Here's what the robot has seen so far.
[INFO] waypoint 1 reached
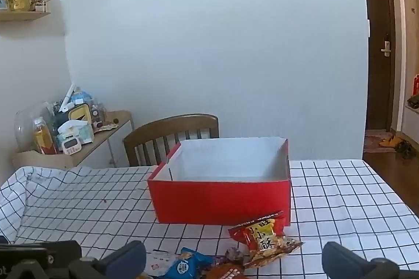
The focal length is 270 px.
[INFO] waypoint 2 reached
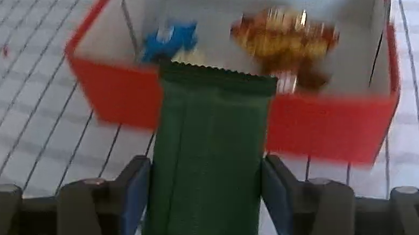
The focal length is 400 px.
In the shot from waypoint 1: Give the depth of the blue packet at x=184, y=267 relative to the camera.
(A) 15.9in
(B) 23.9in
A
